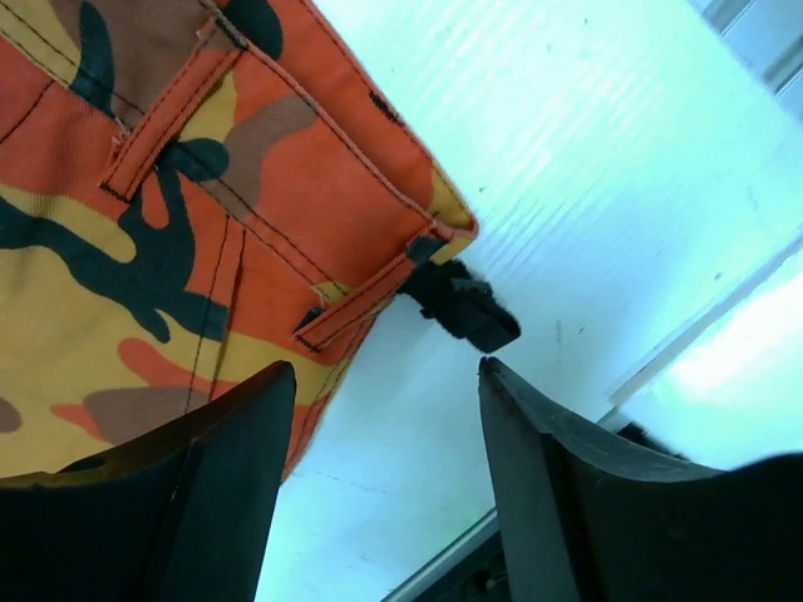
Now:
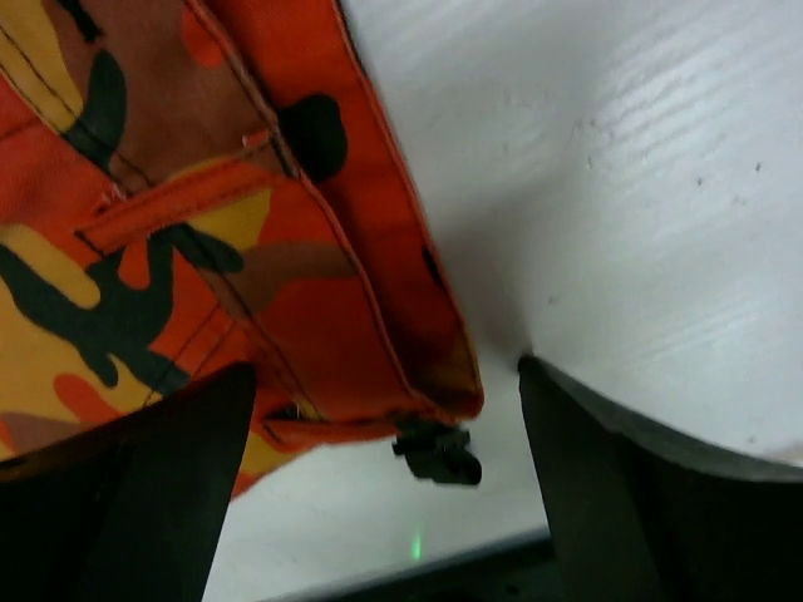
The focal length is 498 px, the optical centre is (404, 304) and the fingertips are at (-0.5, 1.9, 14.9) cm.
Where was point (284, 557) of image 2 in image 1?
[355, 556]
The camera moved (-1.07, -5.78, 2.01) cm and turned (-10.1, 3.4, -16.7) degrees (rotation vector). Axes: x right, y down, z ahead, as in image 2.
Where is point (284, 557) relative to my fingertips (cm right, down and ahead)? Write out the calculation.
In image 1: (355, 556)
Lens distortion: small
Corrected for the turn = (355, 556) rotated by (10.1, -3.4, 16.7) degrees = (275, 430)
Disparity in y = 430 - 557 = -127 px
Pixels from centre = 430 - 304 = 126 px
Depth = (focal length × move down - pixels from centre × move ahead) / disparity = (498 × (-5.78) - 126 × 2.01) / (-127) = (-2878.44 - 253.26) / (-127) = -3131.7 / (-127) = 24.7 cm
Right of the camera = (x - centre x) × depth / focal length = (284 - 404) × 24.7 / 498 = -6.0 cm
Down from the camera = (y - centre y) × depth / focal length = (557 - 304) × 24.7 / 498 = 12.5 cm
From the fingertips = (right, down, depth) - fingertips = (-6.0, 12.5, 24.7) - (-0.5, 1.9, 14.9) = (-5.5, 10.6, 9.8) cm
Is that point where the fingertips would close? no
